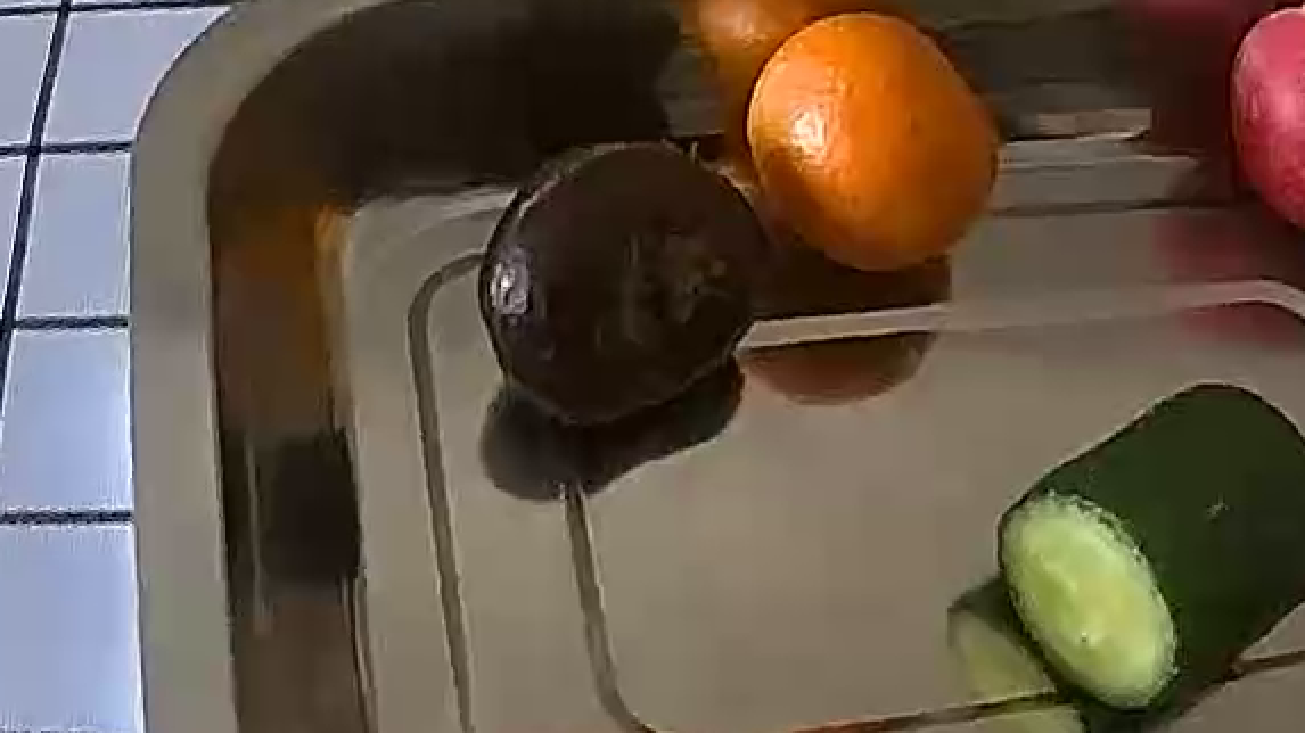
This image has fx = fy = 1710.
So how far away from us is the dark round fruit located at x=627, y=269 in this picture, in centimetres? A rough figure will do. 24 centimetres
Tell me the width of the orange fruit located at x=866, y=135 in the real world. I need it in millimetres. 37 millimetres
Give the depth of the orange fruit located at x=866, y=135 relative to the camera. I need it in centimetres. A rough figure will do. 25 centimetres
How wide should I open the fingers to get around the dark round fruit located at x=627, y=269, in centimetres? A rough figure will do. 4 centimetres
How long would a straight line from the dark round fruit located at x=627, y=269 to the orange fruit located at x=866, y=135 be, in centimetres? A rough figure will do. 4 centimetres
